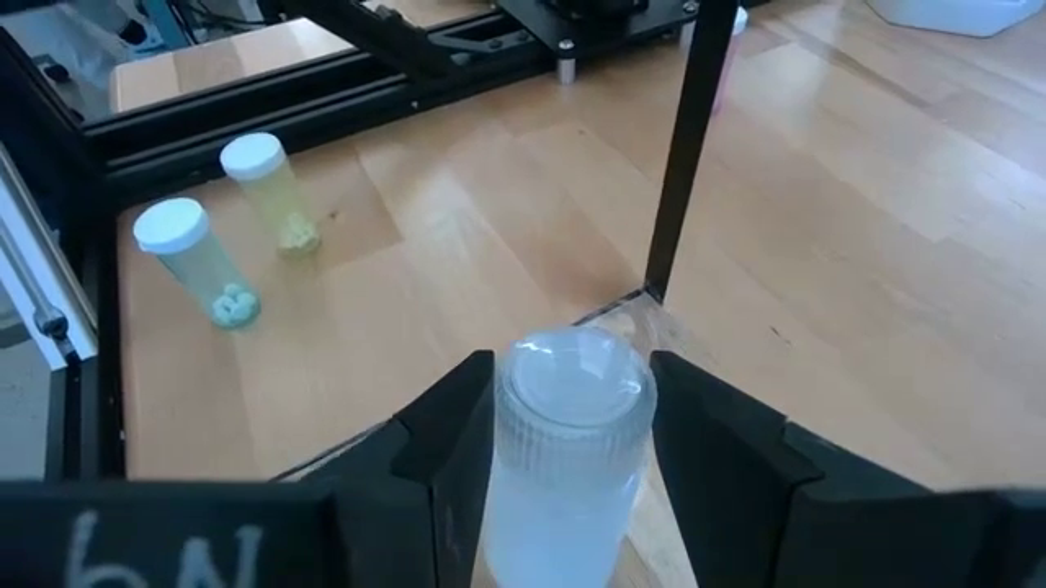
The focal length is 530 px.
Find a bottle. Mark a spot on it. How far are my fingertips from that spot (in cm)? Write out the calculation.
Where the fingertips would meet: pixel (572, 384), depth ≈ 10.9 cm
Bottle: pixel (175, 237), depth ≈ 21.3 cm
Forward = object depth - fingertip depth = 21.3 - 10.9 = 10.4 cm
Right of the fingertips ≈ -15.0 cm
Down from the fingertips ≈ -4.1 cm
Straight-line distance = sqrt(forward^2 + right^2 + down^2) = sqrt(10.4^2 + (-15.0)^2 + (-4.1)^2) = 18.7 cm
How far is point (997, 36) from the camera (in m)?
0.39
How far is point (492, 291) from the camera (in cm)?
26.3
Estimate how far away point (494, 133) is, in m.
0.35
